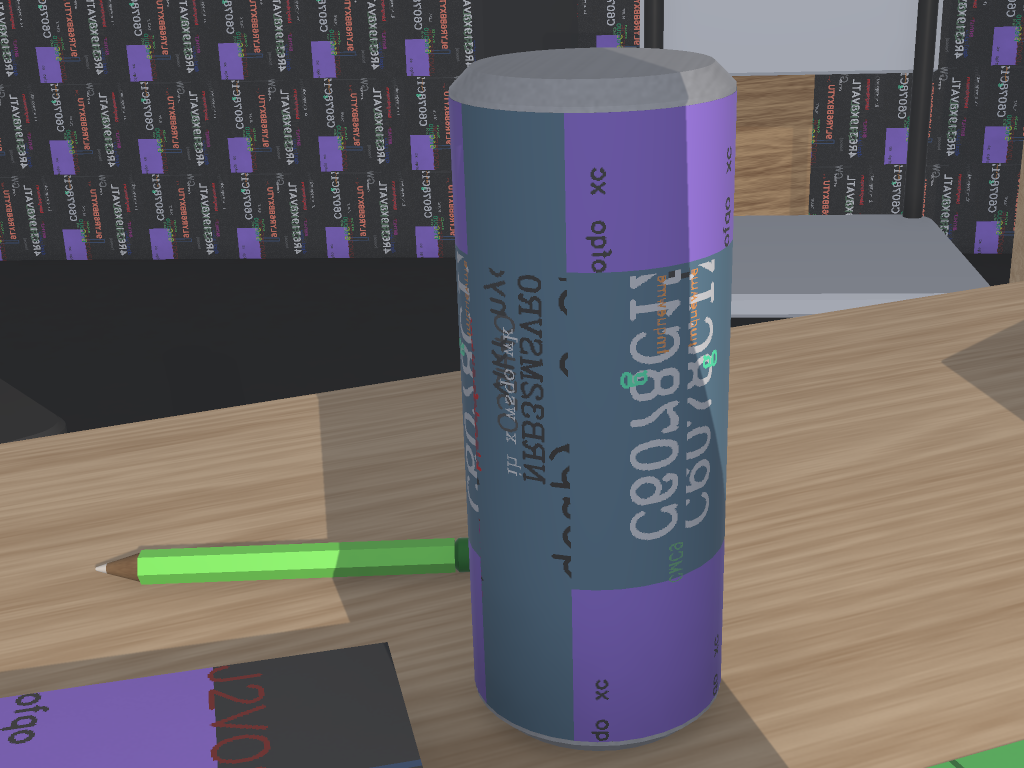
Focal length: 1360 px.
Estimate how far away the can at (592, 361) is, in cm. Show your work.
Physical size ≈ 13.7 cm
Endpoints: (592, 48), (592, 750)
Size in the image = 750 - 48 = 702 px
Depth = focal length · physical size / size in the image = 1360 · 13.7 / 702 = 26.5 cm
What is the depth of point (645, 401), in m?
0.246
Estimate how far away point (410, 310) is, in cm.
319.9
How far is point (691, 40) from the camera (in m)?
1.941
